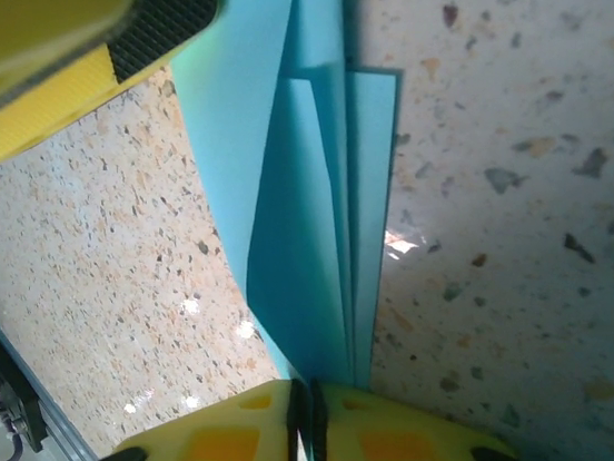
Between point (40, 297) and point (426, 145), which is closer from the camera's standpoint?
point (426, 145)

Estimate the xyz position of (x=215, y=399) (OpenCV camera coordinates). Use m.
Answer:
(-0.027, 0.049, 0.126)

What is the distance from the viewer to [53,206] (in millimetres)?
164

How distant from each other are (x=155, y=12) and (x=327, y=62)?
2.9 cm

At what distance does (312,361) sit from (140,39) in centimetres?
6.5

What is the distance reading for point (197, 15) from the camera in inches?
2.75

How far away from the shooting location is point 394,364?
0.08 metres

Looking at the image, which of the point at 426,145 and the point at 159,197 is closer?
the point at 426,145

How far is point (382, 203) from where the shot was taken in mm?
68

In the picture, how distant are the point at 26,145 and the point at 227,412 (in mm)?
62

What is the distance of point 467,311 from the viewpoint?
2.53 inches

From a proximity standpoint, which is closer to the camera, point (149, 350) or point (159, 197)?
point (159, 197)

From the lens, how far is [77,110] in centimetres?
7.7

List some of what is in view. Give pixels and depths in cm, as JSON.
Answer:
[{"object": "folded paper", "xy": [310, 192], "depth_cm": 7.3}]

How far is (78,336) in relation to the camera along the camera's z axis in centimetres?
19.6

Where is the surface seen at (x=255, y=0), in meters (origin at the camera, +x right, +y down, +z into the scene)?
(-0.008, -0.035, 0.067)

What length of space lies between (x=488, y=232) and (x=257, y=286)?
0.04 meters

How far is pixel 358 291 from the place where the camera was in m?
0.07
